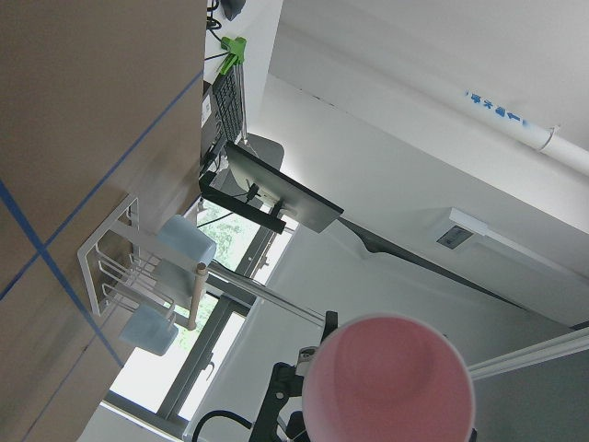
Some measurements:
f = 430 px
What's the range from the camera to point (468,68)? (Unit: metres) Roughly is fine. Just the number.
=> 2.57
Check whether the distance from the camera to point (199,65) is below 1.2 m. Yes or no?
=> yes
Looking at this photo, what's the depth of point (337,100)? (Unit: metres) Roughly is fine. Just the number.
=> 2.34
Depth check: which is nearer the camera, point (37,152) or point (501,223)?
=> point (37,152)
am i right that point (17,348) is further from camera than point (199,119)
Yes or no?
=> no
